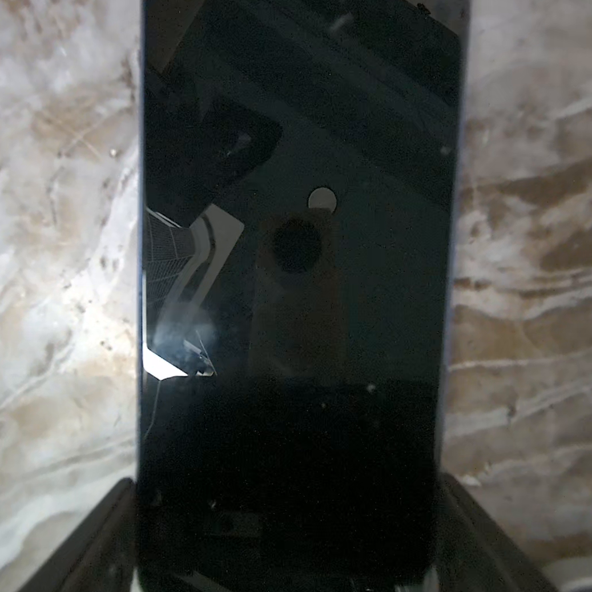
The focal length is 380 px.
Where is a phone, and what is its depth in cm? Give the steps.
Position in the image: (303, 43)
Endpoints: (141, 278), (449, 284)
Size in pixels = √((449 − 141)² + (284 − 278)²) = 308 px
Real size ≈ 7.1 cm
Distance = focal length × real size / size in pixels = 380 × 7.1 / 308 = 8.8 cm
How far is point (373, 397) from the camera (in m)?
0.09
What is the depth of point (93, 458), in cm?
10.2
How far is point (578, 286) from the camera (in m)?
0.09
